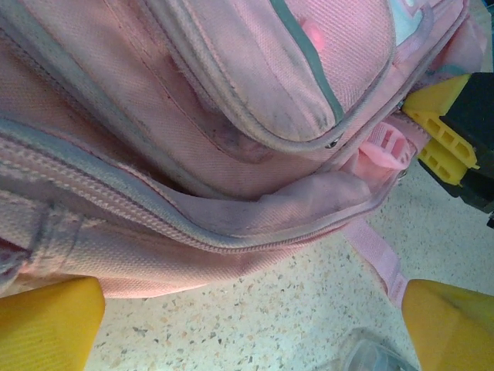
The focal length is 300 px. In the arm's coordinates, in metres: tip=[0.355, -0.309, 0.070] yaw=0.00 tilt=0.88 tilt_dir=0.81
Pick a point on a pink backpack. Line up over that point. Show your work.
Pink backpack: at (187, 141)
Where the gripper would land: (216, 285)
Error right in the image ≈ -0.011 m
Error up in the image ≈ 0.052 m
Image right, in the arm's axes = (cos(yaw), sin(yaw)) = (cos(0.00), sin(0.00)) = (1.000, 0.000)
Image up, in the arm's axes = (-sin(yaw), cos(yaw)) = (0.000, 1.000)
Move = error right * image right + error up * image up = -0.011 * (1.000, 0.000) + 0.052 * (0.000, 1.000) = (-0.011, 0.052) m
New position = tip + move = (0.355, -0.309) + (-0.011, 0.052) = (0.344, -0.257) m
Distance to move = sqrt((-0.011)^2 + 0.052^2) = 0.053 m
Lined up before moving (within 0.02 m)? 0.053 >= 0.02, so no
